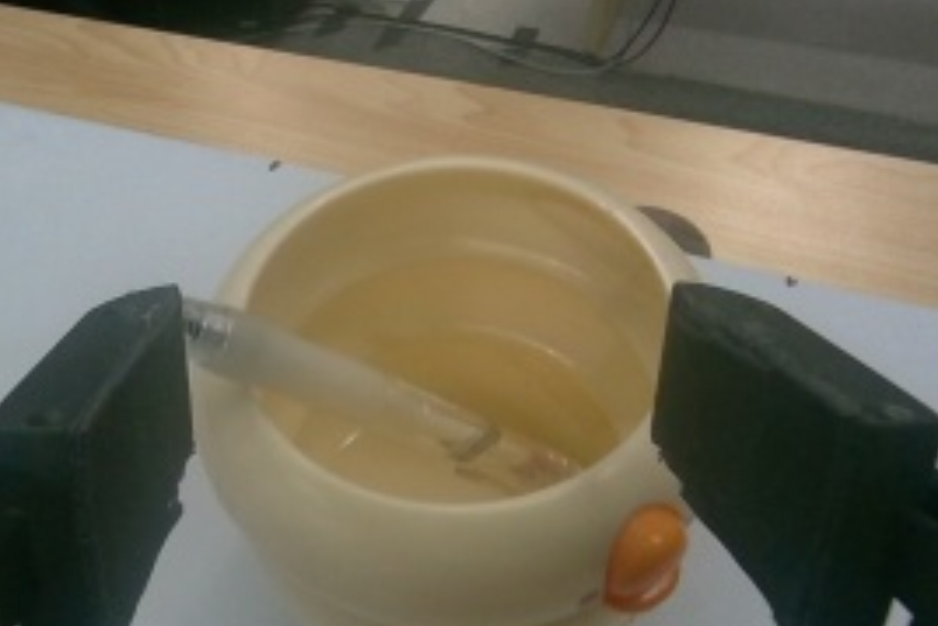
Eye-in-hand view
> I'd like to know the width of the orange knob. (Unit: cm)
1.2 cm
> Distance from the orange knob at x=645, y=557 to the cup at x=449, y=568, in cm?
3.0 cm
